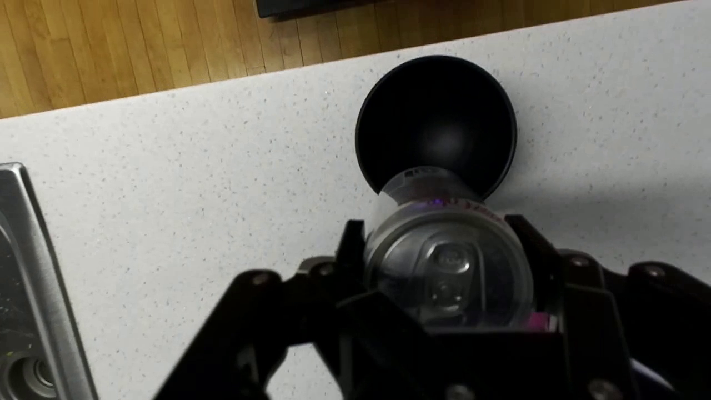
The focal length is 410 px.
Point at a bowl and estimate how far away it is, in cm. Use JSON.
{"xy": [433, 111], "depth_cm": 35.1}
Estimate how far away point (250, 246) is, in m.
0.401
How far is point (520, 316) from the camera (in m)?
0.136
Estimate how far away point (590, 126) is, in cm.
36.0
